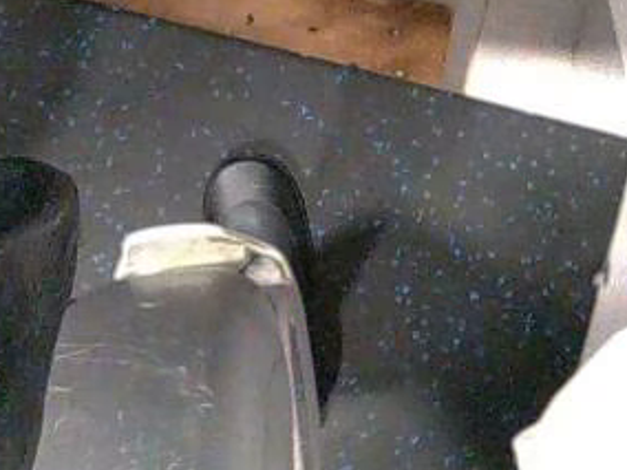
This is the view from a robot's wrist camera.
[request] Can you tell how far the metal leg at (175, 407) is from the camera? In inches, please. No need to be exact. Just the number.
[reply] 7
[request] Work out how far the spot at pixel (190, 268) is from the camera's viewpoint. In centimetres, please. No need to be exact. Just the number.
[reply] 28
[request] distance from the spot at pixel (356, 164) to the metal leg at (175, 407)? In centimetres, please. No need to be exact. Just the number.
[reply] 46
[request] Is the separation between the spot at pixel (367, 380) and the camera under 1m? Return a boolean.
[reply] True
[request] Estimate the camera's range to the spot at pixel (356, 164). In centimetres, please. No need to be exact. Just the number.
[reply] 61
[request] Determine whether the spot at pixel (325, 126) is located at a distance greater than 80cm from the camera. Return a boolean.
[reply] False
